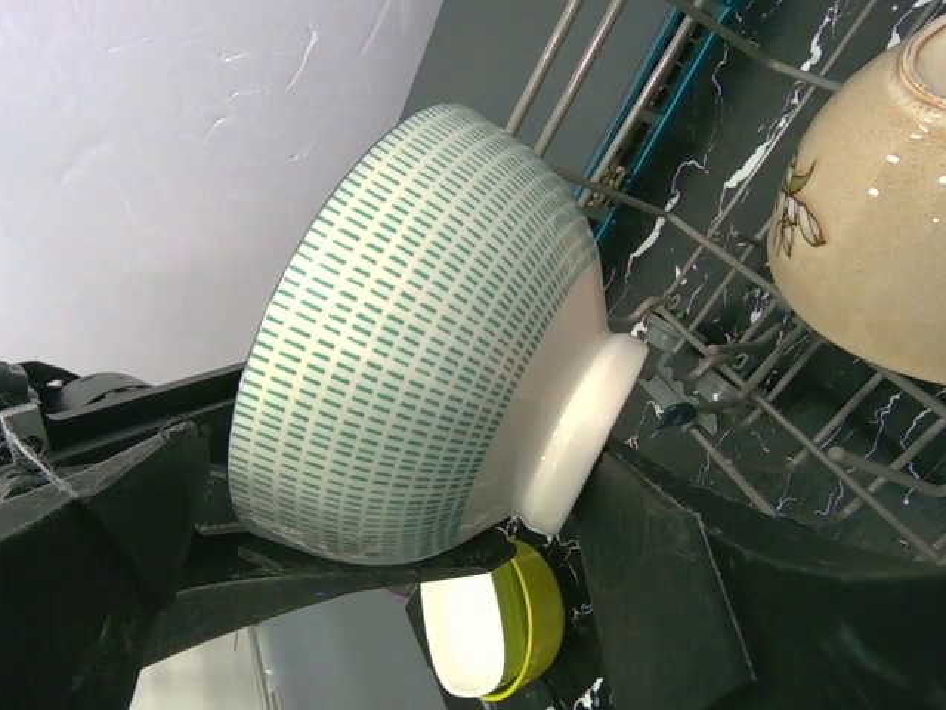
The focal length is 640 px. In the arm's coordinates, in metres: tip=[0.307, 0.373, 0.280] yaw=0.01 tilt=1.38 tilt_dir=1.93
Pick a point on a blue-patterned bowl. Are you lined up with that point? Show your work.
Blue-patterned bowl: at (439, 377)
Spot straight below the gripper: (912, 485)
Offset right in the image ~ 0.045 m, ignoring height (the point only appears left of the landing spot because of the viewpoint)
Offset up in the image ~ 0.002 m
Image right, in the arm's axes = (cos(yaw), sin(yaw)) = (cos(0.01), sin(0.01)) = (1.000, 0.010)
Image up, in the arm's axes = (-sin(yaw), cos(yaw)) = (-0.010, 1.000)
Move = offset right * image right + offset up * image up = 0.045 * (1.000, 0.010) + 0.002 * (-0.010, 1.000) = (0.045, 0.002) m
Target = tip + move = (0.307, 0.373) + (0.045, 0.002) = (0.352, 0.375) m
Distance to move = sqrt(0.045**2 + 0.002**2) = 0.045 m
Lined up (within 0.02 m)? 0.045 >= 0.02, so no
